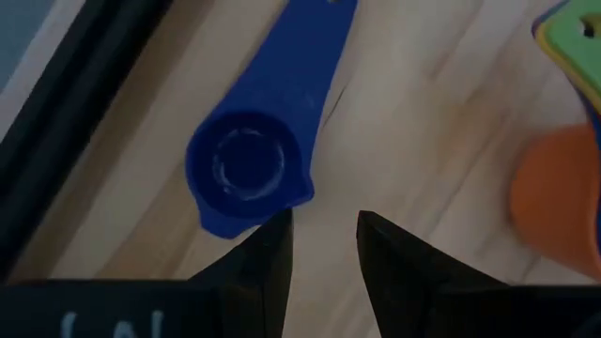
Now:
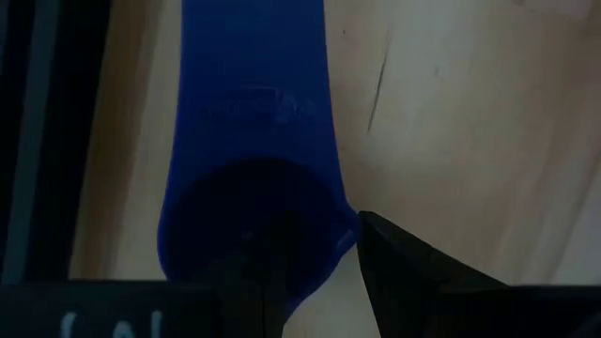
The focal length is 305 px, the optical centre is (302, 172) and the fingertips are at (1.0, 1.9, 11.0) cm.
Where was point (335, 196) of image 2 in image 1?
[303, 166]
